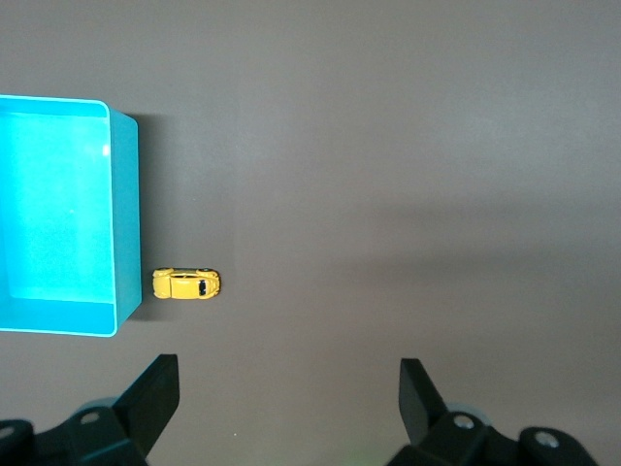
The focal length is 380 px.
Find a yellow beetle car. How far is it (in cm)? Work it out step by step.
Position in the image: (178, 283)
Edges: (153, 283), (219, 283)
Span in pixels = 219 - 153 = 66 px
Real span ≈ 10.4 cm
Depth = focal length · real span / span in pixels = 380 · 10.4 / 66 = 59.9 cm
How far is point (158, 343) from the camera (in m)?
0.64
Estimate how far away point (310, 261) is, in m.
0.61
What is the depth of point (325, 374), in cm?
64.4
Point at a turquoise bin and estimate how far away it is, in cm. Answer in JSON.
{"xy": [70, 222], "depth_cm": 60.1}
